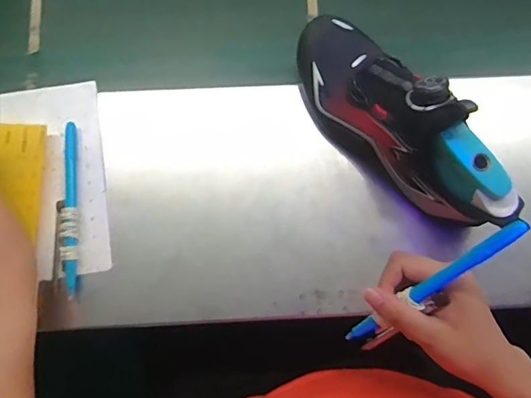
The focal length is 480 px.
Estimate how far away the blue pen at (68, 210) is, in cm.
46.3
